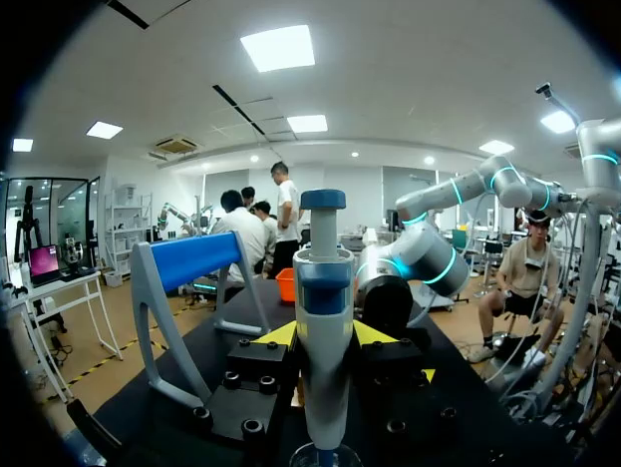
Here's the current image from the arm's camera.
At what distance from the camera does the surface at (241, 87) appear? Around 1967 millimeters
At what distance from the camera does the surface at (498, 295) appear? Around 1090 millimeters
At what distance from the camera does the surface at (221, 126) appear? Around 2979 millimeters
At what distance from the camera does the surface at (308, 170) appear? Around 5538 millimeters
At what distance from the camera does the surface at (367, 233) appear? Around 2607 millimeters
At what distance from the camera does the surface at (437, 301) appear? Around 2143 millimeters
